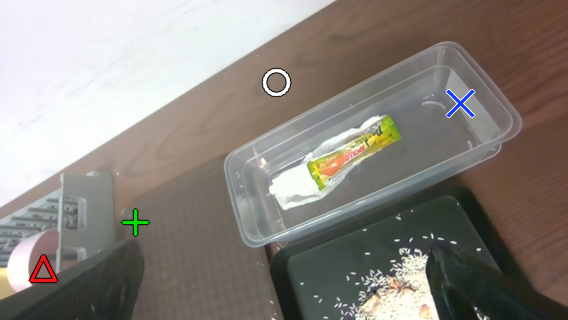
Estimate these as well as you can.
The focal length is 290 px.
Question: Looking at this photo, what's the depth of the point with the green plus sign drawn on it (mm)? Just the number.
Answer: 568

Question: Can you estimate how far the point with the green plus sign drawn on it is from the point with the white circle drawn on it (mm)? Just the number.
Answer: 389

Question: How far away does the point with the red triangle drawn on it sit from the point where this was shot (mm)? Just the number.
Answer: 489

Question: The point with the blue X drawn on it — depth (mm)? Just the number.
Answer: 365

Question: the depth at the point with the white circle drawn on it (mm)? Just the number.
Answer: 533

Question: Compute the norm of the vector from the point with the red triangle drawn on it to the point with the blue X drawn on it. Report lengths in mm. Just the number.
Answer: 698

